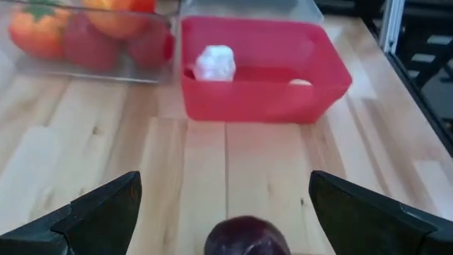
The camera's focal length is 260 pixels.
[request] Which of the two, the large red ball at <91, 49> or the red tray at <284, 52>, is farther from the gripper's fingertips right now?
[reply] The red tray.
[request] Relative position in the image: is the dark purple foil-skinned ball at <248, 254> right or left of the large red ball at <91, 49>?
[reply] Right.
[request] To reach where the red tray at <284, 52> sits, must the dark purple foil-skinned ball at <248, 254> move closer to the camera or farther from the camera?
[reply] Farther.
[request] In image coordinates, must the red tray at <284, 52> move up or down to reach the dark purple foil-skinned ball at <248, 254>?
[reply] Down.
